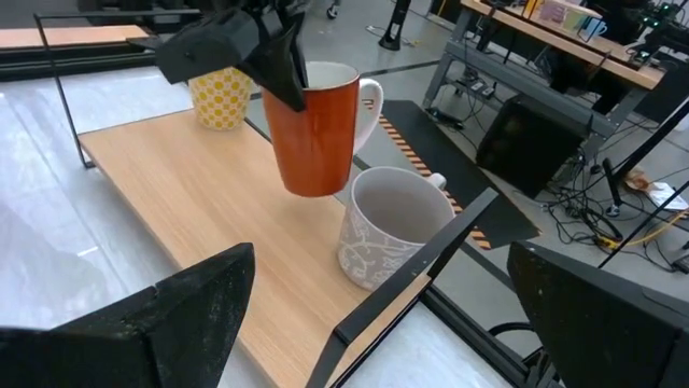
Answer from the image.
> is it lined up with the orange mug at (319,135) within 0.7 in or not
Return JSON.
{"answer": false}
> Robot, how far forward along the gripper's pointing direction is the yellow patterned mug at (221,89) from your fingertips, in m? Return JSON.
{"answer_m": 0.35}
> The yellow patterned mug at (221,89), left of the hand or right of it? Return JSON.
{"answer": "left"}
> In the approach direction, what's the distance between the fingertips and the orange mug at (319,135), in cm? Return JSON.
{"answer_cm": 20}
